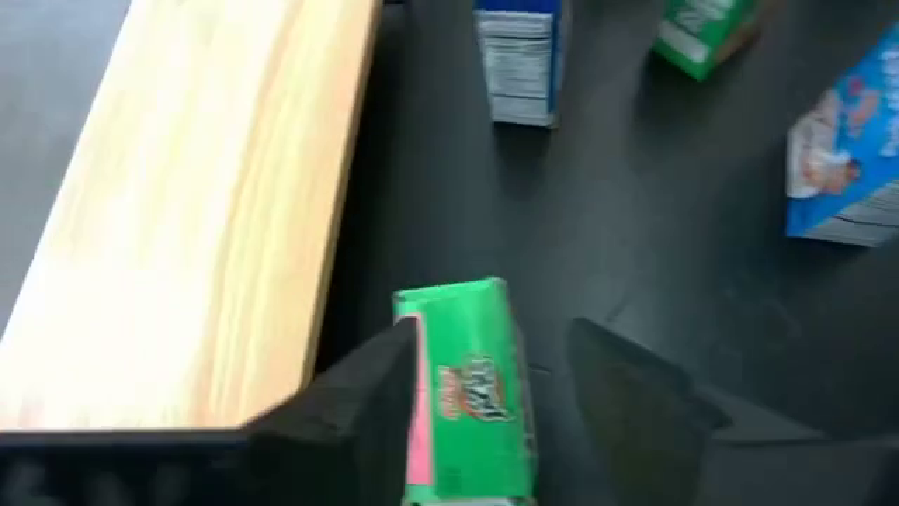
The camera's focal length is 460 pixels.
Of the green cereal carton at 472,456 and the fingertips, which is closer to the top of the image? The fingertips.
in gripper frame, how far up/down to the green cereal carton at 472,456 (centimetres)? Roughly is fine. Down by 5 centimetres.
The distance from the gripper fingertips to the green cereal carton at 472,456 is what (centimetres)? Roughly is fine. 5 centimetres.
